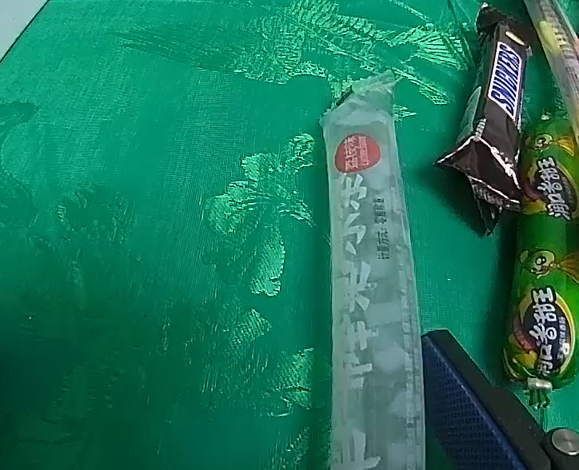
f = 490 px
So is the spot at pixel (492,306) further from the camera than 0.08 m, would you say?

Yes.

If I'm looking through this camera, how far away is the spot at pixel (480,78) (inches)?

6.5 in.

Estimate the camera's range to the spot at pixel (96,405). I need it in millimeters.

Estimated at 103 mm.

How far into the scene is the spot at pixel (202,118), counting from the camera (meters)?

0.153 m or so.

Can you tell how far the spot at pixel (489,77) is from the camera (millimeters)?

The camera is 160 mm from the spot at pixel (489,77).

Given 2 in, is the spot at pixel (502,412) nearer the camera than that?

No.

